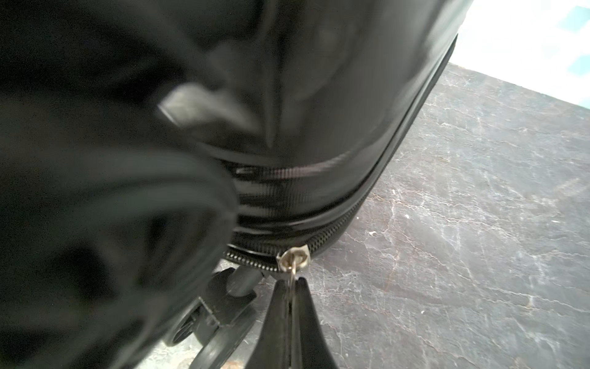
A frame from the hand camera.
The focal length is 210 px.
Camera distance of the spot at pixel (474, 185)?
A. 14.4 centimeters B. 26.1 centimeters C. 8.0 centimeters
B.
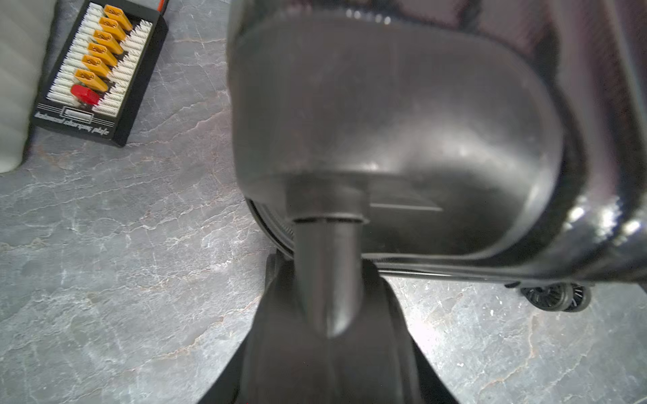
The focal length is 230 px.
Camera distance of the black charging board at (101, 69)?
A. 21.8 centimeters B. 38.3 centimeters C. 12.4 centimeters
A.
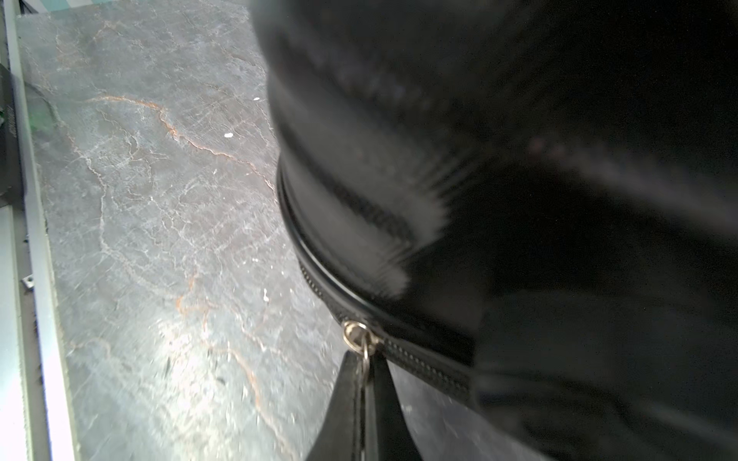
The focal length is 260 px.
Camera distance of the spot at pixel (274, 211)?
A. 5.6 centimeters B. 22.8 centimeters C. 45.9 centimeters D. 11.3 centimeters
B.
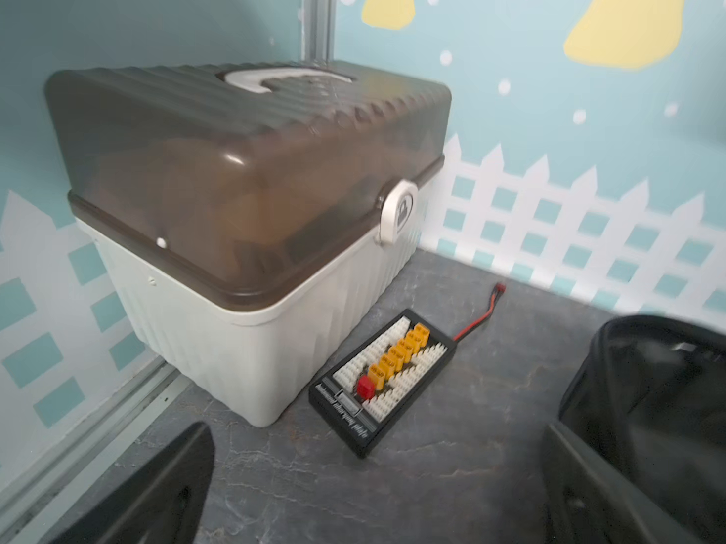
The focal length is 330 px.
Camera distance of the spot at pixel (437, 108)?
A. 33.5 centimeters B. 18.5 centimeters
A.
